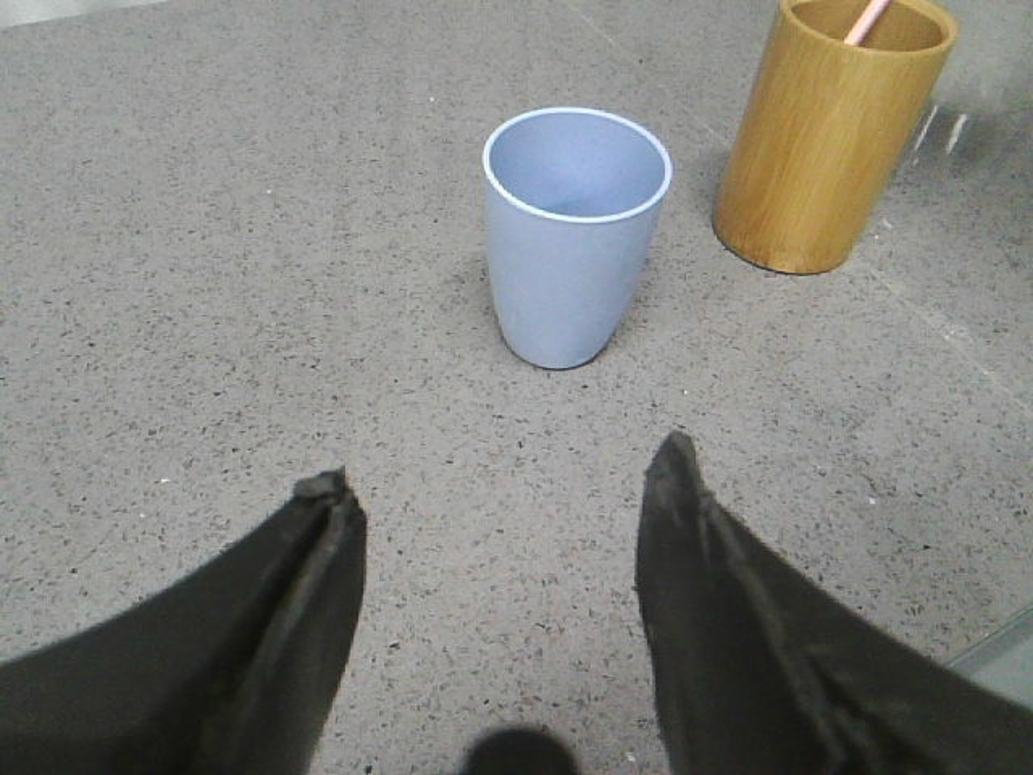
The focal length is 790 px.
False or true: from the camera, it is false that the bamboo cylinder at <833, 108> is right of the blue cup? false
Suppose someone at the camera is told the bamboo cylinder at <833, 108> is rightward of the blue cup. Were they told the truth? yes
